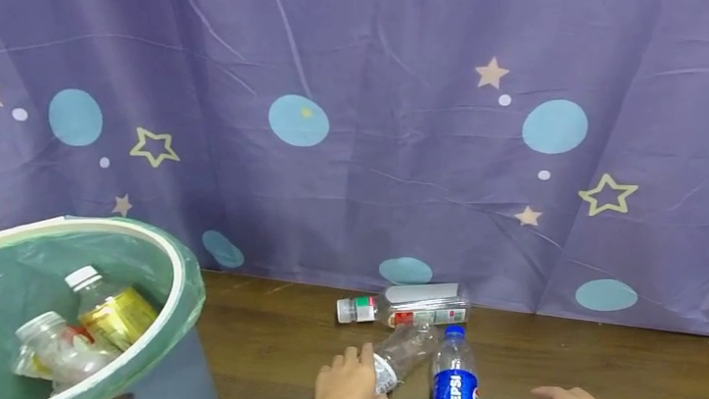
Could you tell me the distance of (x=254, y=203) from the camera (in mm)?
689

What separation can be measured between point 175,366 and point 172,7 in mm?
411

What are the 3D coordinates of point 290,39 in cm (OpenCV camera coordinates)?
(-6.6, -18.4, 50.7)

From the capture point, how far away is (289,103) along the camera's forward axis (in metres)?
0.556

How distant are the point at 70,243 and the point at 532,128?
0.533m

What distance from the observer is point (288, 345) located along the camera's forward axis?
0.679 meters

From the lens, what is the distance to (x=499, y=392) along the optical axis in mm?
598

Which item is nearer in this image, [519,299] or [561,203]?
[561,203]

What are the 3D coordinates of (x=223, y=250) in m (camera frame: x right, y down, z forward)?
(-0.216, 0.095, 0.770)

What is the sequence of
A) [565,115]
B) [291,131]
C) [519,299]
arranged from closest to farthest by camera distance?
[565,115], [291,131], [519,299]

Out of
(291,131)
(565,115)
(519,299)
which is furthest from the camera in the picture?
(519,299)

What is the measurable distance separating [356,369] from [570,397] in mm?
238

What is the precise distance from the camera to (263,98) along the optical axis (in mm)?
558

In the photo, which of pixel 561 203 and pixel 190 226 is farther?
pixel 190 226

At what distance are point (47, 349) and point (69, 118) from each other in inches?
11.25

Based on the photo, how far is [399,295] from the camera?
0.741 metres

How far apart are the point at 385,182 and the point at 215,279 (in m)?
0.390

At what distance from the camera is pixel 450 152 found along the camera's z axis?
1.886 ft

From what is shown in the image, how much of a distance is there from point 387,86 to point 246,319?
453mm

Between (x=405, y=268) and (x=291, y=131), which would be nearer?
(x=291, y=131)

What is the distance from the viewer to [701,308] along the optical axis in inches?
25.13

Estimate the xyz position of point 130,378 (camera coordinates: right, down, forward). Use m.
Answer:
(-0.177, 0.157, 0.362)

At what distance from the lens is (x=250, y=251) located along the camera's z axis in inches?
30.57
